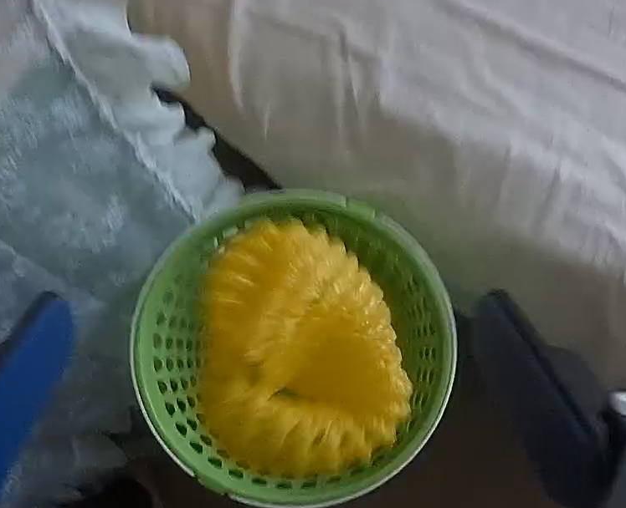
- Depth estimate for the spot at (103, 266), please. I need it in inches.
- 15.5 inches
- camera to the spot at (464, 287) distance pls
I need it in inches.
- 19.8 inches
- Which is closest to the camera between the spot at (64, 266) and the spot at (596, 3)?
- the spot at (64, 266)
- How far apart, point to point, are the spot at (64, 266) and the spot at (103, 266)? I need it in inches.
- 1.4 inches
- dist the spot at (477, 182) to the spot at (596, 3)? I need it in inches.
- 11.3 inches
